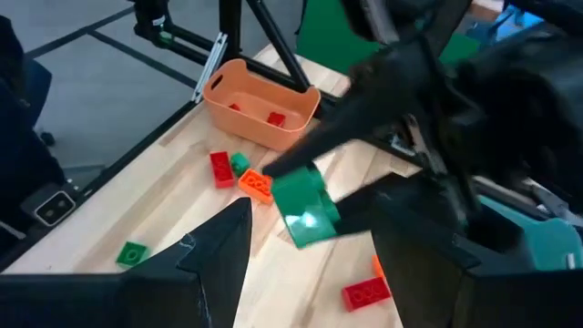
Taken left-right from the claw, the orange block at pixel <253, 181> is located three inches left.
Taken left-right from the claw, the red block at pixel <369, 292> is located four inches right.
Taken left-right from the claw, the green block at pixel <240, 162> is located four inches left.
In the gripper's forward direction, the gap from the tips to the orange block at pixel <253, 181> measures fourteen inches.
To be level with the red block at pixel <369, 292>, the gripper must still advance nine inches.
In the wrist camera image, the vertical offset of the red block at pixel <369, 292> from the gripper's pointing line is ten inches down.
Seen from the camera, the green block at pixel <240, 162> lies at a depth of twenty inches.
